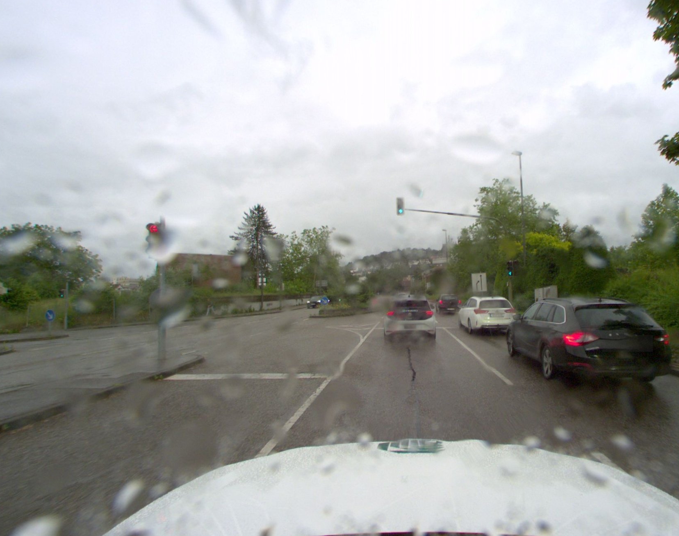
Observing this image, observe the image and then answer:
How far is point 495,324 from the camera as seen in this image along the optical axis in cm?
1349

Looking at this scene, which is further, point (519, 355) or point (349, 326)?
point (349, 326)

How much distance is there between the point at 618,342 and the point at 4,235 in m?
79.0

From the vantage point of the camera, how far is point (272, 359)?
10156 mm

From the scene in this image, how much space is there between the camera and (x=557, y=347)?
5805mm

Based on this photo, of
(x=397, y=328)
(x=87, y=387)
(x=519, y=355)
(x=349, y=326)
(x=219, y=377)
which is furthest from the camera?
(x=349, y=326)

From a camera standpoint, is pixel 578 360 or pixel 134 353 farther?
pixel 134 353

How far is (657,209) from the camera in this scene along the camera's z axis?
35.5m

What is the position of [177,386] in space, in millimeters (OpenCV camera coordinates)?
(-2796, 2108, 7553)

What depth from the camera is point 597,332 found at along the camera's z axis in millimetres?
5403

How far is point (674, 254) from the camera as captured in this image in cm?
1470

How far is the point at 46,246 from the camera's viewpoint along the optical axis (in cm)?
6800

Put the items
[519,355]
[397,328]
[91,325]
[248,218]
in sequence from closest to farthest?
[519,355] → [397,328] → [91,325] → [248,218]

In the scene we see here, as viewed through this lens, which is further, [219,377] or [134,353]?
[134,353]

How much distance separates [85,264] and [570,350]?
77.3 m

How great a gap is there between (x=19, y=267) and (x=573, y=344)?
259 feet

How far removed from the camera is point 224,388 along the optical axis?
23.0 feet

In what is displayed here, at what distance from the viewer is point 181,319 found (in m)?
36.2

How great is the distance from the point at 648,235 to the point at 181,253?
68.5 m

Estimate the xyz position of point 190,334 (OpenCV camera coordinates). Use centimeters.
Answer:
(-661, 308, 1955)

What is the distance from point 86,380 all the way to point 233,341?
7.56m

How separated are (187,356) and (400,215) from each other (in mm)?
14762

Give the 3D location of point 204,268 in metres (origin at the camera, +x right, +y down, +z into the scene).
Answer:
(-22.75, 0.18, 74.54)
